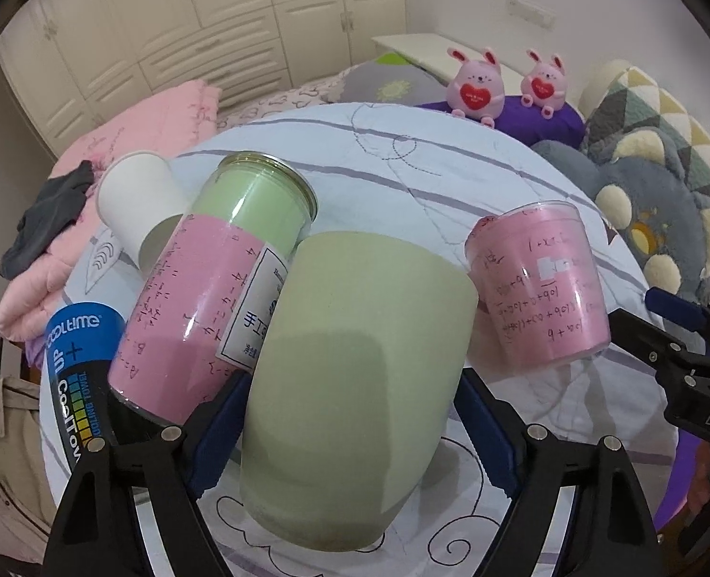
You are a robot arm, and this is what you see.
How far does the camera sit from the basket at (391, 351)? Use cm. Basket not found.
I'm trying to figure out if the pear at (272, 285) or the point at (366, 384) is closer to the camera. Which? Pear not found.
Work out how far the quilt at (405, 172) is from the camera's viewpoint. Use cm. 20.4
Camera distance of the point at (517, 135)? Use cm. 48.4
